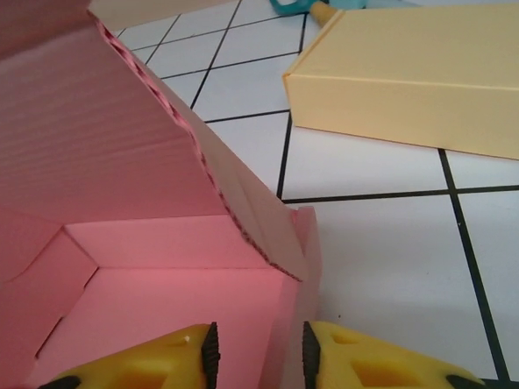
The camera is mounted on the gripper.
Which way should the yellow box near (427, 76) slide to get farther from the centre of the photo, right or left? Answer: right
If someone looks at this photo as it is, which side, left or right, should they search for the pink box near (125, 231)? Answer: left
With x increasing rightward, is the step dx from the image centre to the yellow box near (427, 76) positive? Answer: yes
